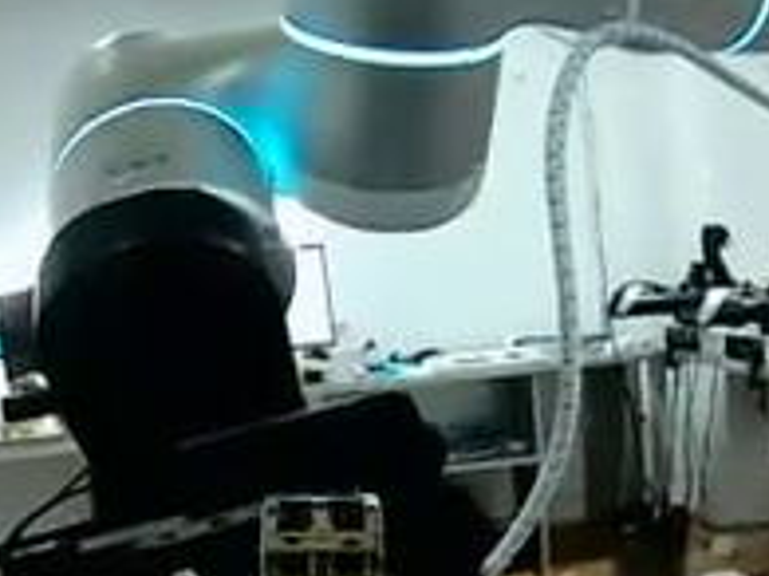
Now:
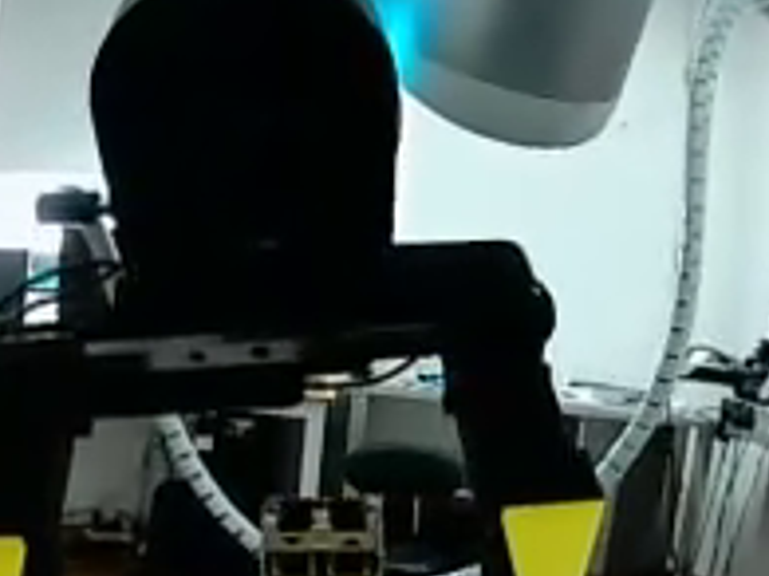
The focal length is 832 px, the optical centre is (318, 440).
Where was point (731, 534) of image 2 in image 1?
[700, 454]
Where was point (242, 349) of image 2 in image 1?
[202, 523]
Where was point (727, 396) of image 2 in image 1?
[669, 324]
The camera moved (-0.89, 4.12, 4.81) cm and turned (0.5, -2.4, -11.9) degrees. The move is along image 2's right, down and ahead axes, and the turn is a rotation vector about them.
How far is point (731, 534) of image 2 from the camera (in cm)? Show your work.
In image 1: (700, 454)
Lens distortion: too large to triangulate
Estimated depth ≈ 236.1 cm
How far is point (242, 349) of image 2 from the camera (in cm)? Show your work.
In image 1: (202, 523)
Lens distortion: small
With the camera's turn undone = (202, 523) rotated by (-0.5, 2.4, 11.9) degrees = (222, 508)
Parallax in y = 508 − 349 = 159 px
Pixels from centre = 508 − 440 = 68 px
Depth = (focal length × move down − pixels from centre × move ahead) ÷ parallax = (832 × 4.12 − 68 × 4.81) ÷ 159 = (3427.84 − 327.08) ÷ 159 = 3100.76 ÷ 159 = 19.5 cm
